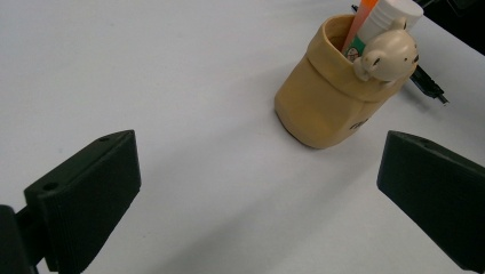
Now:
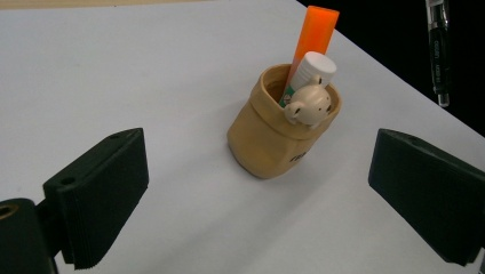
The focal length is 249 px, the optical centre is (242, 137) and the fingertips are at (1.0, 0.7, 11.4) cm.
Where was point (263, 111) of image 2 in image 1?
[325, 67]
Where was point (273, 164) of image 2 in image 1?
[331, 132]
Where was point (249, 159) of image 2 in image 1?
[301, 126]
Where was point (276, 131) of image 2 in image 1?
[339, 92]
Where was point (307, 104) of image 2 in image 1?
[389, 53]
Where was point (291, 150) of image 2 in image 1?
[354, 115]
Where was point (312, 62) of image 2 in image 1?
[393, 3]
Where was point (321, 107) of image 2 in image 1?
[408, 57]
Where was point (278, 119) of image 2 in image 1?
[344, 76]
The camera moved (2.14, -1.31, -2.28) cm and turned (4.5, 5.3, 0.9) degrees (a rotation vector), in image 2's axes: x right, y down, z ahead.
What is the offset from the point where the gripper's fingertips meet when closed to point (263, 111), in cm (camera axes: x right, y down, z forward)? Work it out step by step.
In image 1: (325, 67)
Lens distortion: small
Without the rotation = (325, 67) rotated by (-4.5, -5.3, -0.9) degrees = (298, 88)
Disparity in x = 298 − 263 = 35 px
Pixels from centre = 298 − 242 = 56 px
Depth = (focal length × move right − pixels from centre × move ahead) ÷ disparity = (249 × 2.14 − 56 × (-2.28)) ÷ 35 = (532.86 − (-127.68)) ÷ 35 = 660.54 ÷ 35 = 18.9 cm
Right of the camera = (x − centre x) × depth ÷ focal length = (263 − 242) × 18.9 ÷ 249 = 1.6 cm
Down from the camera = (y − centre y) × depth ÷ focal length = (111 − 137) × 18.9 ÷ 249 = -2.0 cm
From the fingertips = (right, down, depth) − fingertips = (1.6, -2.0, 18.9) − (1.0, 0.7, 11.4) = (0.6, -2.7, 7.5) cm
Between the fingers? no
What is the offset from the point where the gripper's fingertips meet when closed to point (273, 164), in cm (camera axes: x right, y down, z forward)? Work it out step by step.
In image 1: (331, 132)
Lens distortion: small
Without the rotation = (331, 132) rotated by (-4.5, -5.3, -0.9) degrees = (306, 150)
Disparity in x = 306 − 273 = 33 px
Pixels from centre = 306 − 242 = 64 px
Depth = (focal length × move right − pixels from centre × move ahead) ÷ disparity = (249 × 2.14 − 64 × (-2.28)) ÷ 33 = (532.86 − (-145.92)) ÷ 33 = 678.78 ÷ 33 = 20.6 cm
Right of the camera = (x − centre x) × depth ÷ focal length = (273 − 242) × 20.6 ÷ 249 = 2.6 cm
Down from the camera = (y − centre y) × depth ÷ focal length = (164 − 137) × 20.6 ÷ 249 = 2.2 cm
From the fingertips = (right, down, depth) − fingertips = (2.6, 2.2, 20.6) − (1.0, 0.7, 11.4) = (1.6, 1.5, 9.2) cm
Between the fingers? no
